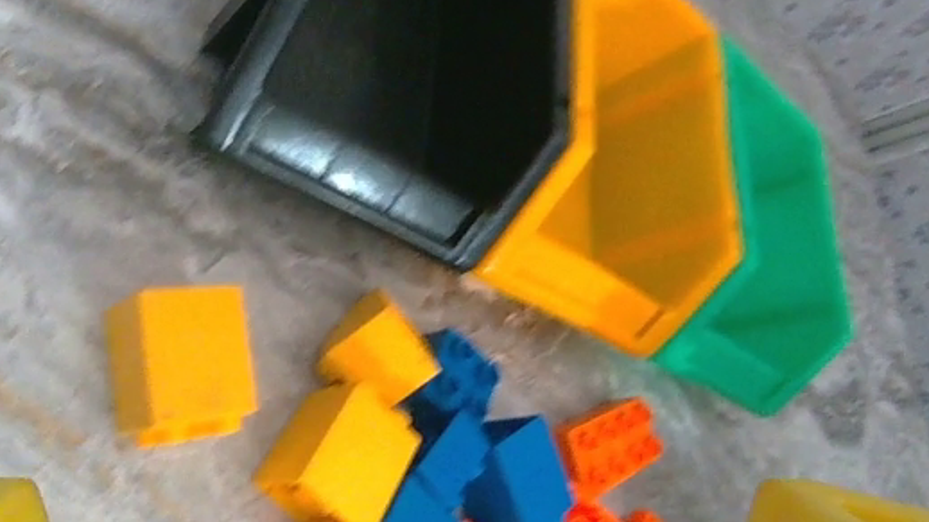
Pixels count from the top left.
After spinning the image a half circle, would the green plastic bin near <773, 325> lie left or right of centre?
A. left B. right
A
Suppose the robot is aiming for the blue brick near <522, 495> but is positioned above the yellow brick near <338, 460> by mistake. To fix this, should it move left or right?
A. left B. right
B
If a perception system reported the blue brick near <522, 495>'s side relative to the gripper in the camera view with left and right swapped by a bug, which side would it report, right or left?
A. left B. right
A
